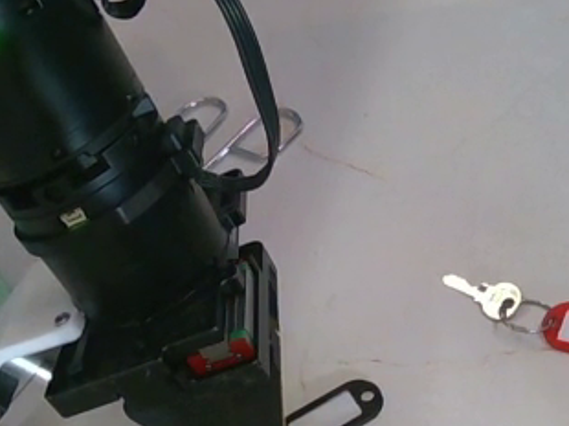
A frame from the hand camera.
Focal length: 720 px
1. Give the depth of the point at [377, 421] relative to the camera. Use centimeters. Tell me briefly.
The camera is 29.5 centimetres from the point at [377, 421].
2. which is deeper the point at [232, 353] or the point at [303, 303]
Tell me briefly.
It's the point at [303, 303].
3. Check whether the distance from the camera to the point at [85, 230] is below 50 centimetres.
Yes.
4. What's the camera depth reading for the point at [470, 136] (centimeters)? Tell me briefly.
I'd estimate 40.6 centimetres.
5. How far is the point at [500, 142] from me, looking through this camera (centimeters)? Tell me briefly.
39.5 centimetres, roughly.
6. how far the point at [500, 142] from the point at [470, 136]
Use centimeters. Tell me briefly.
My estimate is 1.8 centimetres.
7. From the camera's point of view, is the point at [48, 331] more than 60 centimetres away?
No.
